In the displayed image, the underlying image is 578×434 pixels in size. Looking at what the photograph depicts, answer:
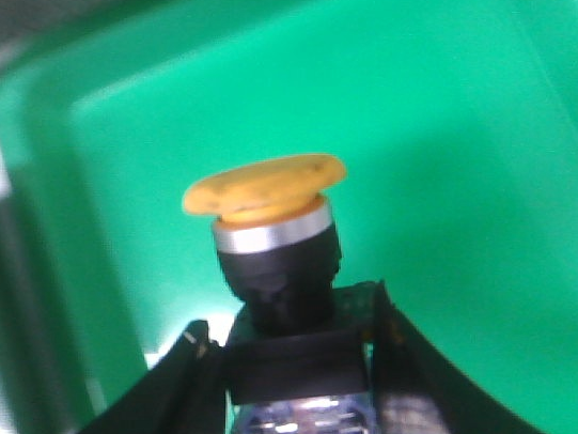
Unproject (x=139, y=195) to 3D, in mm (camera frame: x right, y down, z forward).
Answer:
(-72, -11, 252)

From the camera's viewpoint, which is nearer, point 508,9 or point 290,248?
point 290,248

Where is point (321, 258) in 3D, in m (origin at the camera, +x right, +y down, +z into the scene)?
(0.006, 0.008, 0.104)

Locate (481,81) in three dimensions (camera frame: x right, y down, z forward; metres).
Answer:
(0.088, -0.062, 0.242)

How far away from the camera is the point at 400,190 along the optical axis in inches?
9.47

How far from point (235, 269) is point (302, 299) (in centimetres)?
1.5

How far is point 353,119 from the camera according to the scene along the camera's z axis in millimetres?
246

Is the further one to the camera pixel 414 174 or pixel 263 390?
pixel 414 174

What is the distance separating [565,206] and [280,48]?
0.487ft

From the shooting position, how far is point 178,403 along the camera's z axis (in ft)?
0.266

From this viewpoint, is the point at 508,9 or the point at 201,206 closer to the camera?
the point at 201,206

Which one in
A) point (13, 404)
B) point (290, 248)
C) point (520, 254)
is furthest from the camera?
point (520, 254)

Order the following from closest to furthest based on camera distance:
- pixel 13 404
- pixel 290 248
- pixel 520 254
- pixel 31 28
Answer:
pixel 290 248 → pixel 13 404 → pixel 31 28 → pixel 520 254

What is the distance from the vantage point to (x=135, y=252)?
0.815ft

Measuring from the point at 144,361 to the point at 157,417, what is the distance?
172 millimetres

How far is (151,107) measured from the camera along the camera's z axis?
25.6cm

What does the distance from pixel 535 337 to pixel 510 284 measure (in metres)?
0.024

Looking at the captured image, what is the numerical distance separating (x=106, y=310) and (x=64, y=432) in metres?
0.051

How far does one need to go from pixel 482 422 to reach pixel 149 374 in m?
0.052

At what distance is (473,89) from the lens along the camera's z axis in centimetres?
24.2

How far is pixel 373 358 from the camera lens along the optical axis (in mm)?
109

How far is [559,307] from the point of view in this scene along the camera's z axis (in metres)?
0.228

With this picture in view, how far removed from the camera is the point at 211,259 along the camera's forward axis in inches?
9.69
